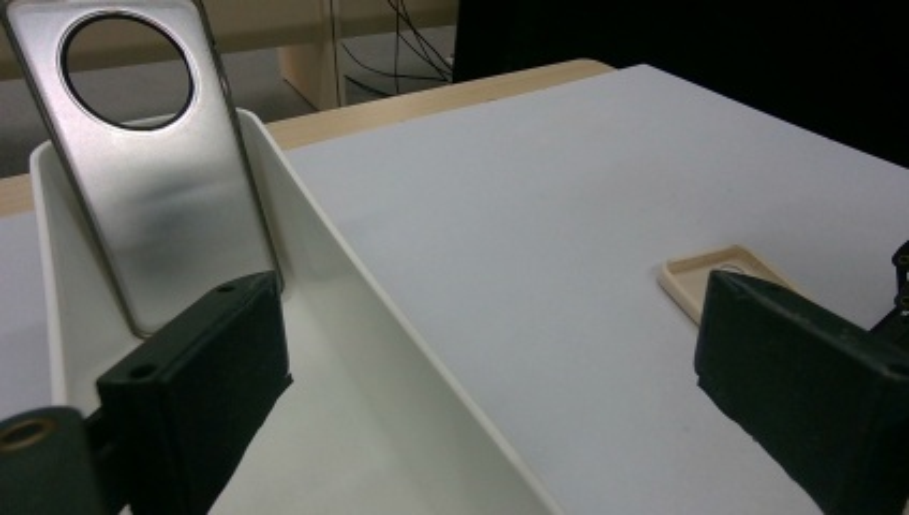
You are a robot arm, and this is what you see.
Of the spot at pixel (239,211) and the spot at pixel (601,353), the spot at pixel (239,211) is higher.
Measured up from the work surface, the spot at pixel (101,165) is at 3in.
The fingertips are 5in off the work surface.
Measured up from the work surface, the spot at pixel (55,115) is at 4in.
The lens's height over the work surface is 8in.
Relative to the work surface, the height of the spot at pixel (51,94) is 5in.
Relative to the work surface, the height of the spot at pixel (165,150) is 3in.
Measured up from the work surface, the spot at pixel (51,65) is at 5in.
